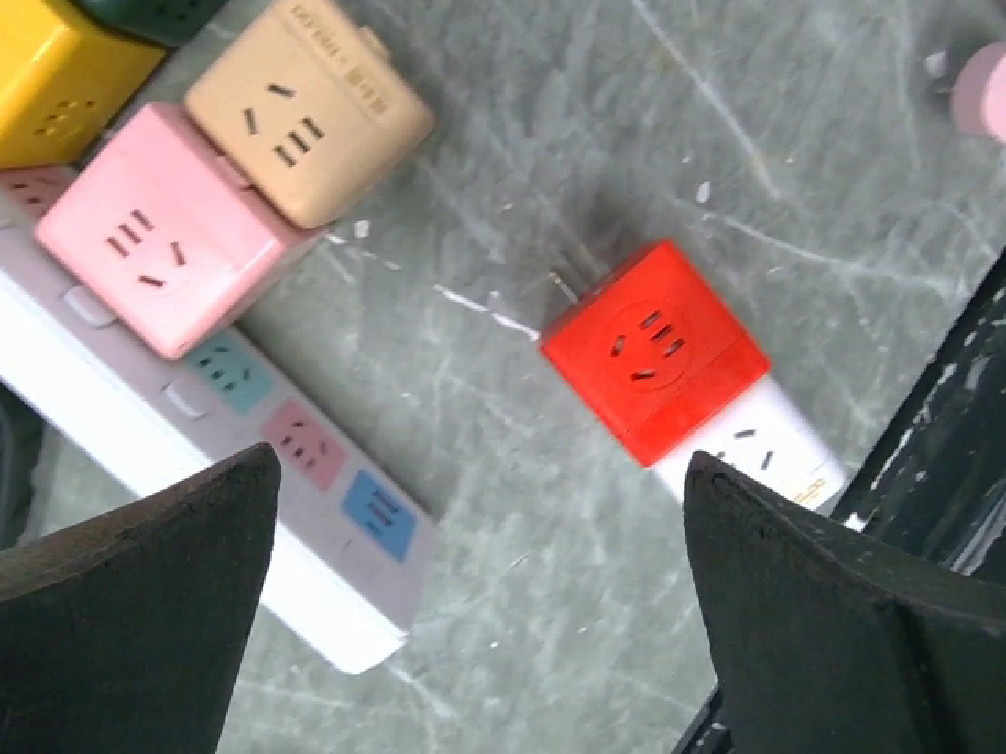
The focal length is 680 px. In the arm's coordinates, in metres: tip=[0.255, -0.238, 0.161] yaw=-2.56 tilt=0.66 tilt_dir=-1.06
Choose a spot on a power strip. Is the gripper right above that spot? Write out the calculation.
Power strip: pixel (156, 415)
Spot straight below the gripper: (477, 344)
Gap right in the picture ≈ -0.103 m
Gap up in the picture ≈ -0.010 m
Picture right, in the arm's axes = (cos(yaw), sin(yaw)) = (cos(-2.56), sin(-2.56)) = (-0.836, -0.549)
Picture up, in the arm's axes = (-sin(yaw), cos(yaw)) = (0.549, -0.836)
Move = gap right × picture right + gap up × picture up = -0.103 × (-0.836, -0.549) + (-0.010) × (0.549, -0.836) = (0.081, 0.065) m
New position = tip + move = (0.255, -0.238) + (0.081, 0.065) = (0.336, -0.173) m
Length of the move = √(0.081² + 0.065²) = 0.104 m
Lined up (within 0.02 m)? 0.104 ≥ 0.02, so no
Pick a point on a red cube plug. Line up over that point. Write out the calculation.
Red cube plug: pixel (651, 349)
Spot straight below the gripper: (477, 344)
Gap right in the picture ≈ 0.060 m
Gap up in the picture ≈ 0.009 m
Picture right, in the arm's axes = (cos(yaw), sin(yaw)) = (cos(-2.56), sin(-2.56)) = (-0.836, -0.549)
Picture up, in the arm's axes = (-sin(yaw), cos(yaw)) = (0.549, -0.836)
Move = gap right × picture right + gap up × picture up = 0.060 × (-0.836, -0.549) + 0.009 × (0.549, -0.836) = (-0.045, -0.040) m
New position = tip + move = (0.255, -0.238) + (-0.045, -0.040) = (0.210, -0.278) m
Length of the move = √((-0.045)² + (-0.040)²) = 0.060 m
Lined up to begin with (within 0.02 m)? 0.060 ≥ 0.02, so no
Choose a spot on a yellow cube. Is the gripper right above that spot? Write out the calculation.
Yellow cube: pixel (8, 79)
Spot straight below the gripper: (477, 344)
Gap right in the picture ≈ -0.140 m
Gap up in the picture ≈ 0.091 m
Picture right, in the arm's axes = (cos(yaw), sin(yaw)) = (cos(-2.56), sin(-2.56)) = (-0.836, -0.549)
Picture up, in the arm's axes = (-sin(yaw), cos(yaw)) = (0.549, -0.836)
Move = gap right × picture right + gap up × picture up = -0.140 × (-0.836, -0.549) + 0.091 × (0.549, -0.836) = (0.167, 0.001) m
New position = tip + move = (0.255, -0.238) + (0.167, 0.001) = (0.422, -0.237) m
Length of the move = √(0.167² + 0.001²) = 0.167 m
Lined up (within 0.02 m)? 0.167 ≥ 0.02, so no
